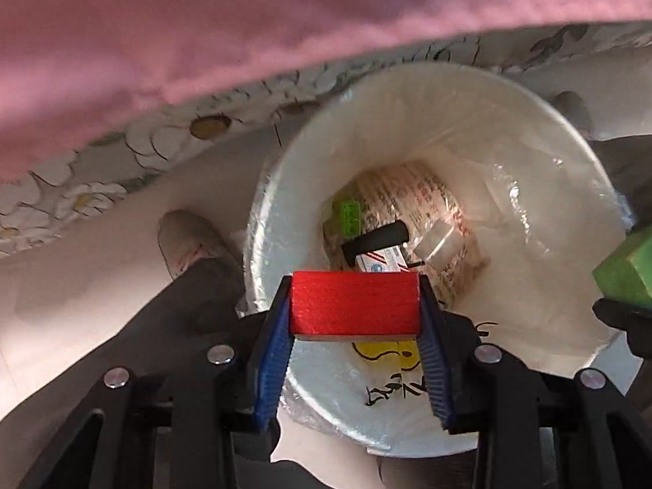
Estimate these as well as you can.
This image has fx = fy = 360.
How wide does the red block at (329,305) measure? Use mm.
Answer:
21 mm
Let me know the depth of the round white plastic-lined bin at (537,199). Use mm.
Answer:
267 mm
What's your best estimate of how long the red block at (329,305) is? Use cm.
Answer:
3.9 cm
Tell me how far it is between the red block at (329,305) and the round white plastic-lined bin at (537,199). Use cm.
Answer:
22.7 cm
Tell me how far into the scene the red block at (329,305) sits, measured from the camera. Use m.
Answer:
0.104 m
